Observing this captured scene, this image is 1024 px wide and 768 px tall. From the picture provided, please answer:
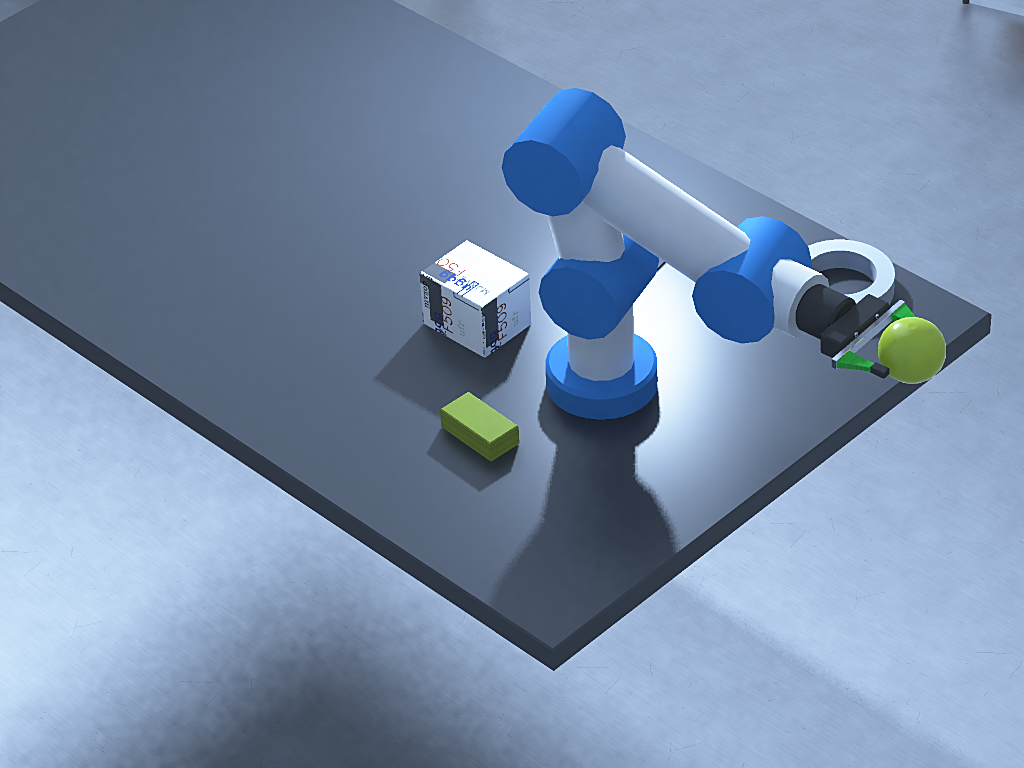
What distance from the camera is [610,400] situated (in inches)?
123.94

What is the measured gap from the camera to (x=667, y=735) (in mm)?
3656

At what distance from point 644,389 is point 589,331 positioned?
10.3cm

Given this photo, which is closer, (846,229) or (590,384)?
(590,384)

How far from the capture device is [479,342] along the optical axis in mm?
3243

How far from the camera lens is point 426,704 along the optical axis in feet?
12.170

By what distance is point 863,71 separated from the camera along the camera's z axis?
467.3cm

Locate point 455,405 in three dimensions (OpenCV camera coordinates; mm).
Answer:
(-58, 22, 3156)

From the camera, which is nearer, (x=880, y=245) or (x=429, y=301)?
(x=429, y=301)

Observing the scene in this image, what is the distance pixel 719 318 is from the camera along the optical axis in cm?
307.0

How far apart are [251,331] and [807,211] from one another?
1.330 metres

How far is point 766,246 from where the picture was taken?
3.056m

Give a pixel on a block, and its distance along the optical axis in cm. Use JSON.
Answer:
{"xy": [479, 426], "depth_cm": 313.0}

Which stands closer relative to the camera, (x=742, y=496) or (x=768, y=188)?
(x=742, y=496)

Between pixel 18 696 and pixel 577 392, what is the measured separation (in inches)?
37.97

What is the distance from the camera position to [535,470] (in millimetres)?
3115

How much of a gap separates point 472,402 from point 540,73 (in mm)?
1622

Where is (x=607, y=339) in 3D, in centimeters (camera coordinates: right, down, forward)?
(9.6, -4.5, 312.7)
